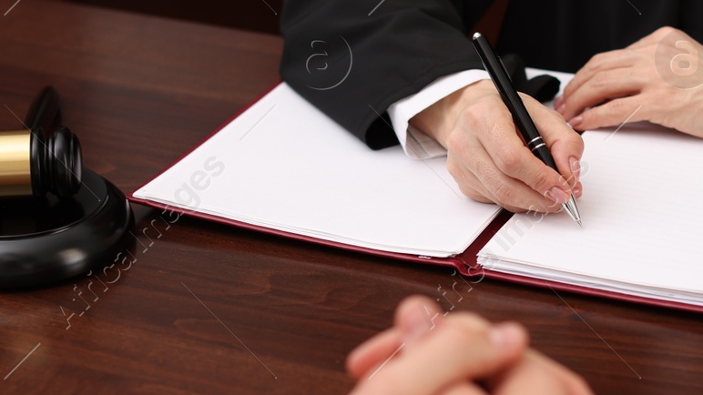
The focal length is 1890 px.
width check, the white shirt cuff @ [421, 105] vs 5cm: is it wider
Yep

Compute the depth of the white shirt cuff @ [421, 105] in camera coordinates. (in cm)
The camera is separated from the white shirt cuff @ [421, 105] by 116.7cm.

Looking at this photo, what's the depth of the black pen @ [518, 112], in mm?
The distance between the lens and the black pen @ [518, 112] is 1108mm.

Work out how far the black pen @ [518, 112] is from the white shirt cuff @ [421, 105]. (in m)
A straight line from the black pen @ [518, 112] to the white shirt cuff @ [421, 105] would be 0.084m long.

